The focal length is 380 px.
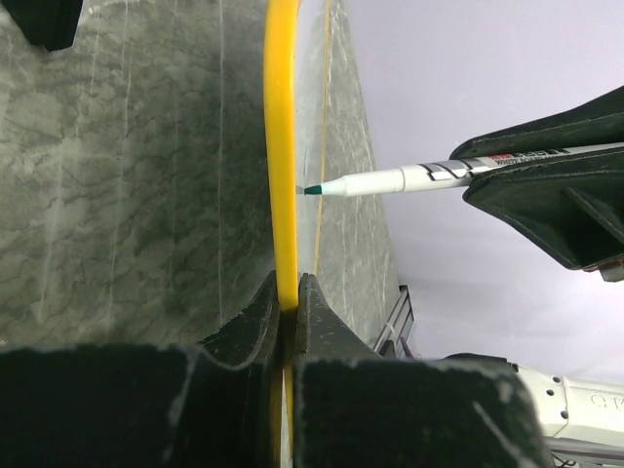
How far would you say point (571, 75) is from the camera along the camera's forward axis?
56.9 cm

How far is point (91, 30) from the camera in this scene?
0.592 ft

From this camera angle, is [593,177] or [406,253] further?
[406,253]

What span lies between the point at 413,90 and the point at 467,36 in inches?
4.40

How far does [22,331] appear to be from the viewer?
137mm

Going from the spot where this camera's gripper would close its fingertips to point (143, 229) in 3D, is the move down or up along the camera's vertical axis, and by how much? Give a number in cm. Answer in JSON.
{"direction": "up", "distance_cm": 2.1}

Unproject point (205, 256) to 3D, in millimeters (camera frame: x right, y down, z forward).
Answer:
(-64, 12, 231)

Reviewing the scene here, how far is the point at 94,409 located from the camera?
3.1 centimetres

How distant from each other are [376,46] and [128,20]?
544 mm

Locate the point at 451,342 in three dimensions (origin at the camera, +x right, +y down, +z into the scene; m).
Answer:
(0.271, 0.204, 0.730)

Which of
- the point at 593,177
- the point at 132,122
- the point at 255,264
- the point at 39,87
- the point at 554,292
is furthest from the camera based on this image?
the point at 554,292

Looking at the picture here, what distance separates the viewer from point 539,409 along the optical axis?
1.204 ft

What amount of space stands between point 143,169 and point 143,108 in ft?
0.112

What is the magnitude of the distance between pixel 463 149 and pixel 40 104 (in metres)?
0.169

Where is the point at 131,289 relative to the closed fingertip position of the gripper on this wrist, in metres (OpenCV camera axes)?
(-0.080, 0.007, 0.032)

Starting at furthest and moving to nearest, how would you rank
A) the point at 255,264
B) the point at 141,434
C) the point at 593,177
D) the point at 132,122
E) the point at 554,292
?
the point at 554,292
the point at 255,264
the point at 132,122
the point at 593,177
the point at 141,434

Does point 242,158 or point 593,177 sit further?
point 242,158

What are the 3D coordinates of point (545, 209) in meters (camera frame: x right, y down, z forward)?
(0.093, -0.011, 0.151)

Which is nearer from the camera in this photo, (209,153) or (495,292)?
(209,153)

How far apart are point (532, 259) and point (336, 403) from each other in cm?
71.7

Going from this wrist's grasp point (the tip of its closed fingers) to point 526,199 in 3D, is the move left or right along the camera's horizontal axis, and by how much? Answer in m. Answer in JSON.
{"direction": "right", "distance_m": 0.086}

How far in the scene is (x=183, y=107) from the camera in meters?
0.233

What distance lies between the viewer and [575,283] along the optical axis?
629mm

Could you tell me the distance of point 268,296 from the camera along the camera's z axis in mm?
112

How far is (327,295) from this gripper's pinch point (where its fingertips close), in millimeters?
244

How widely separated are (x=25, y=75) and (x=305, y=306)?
0.147 m

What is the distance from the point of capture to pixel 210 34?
26.8 centimetres
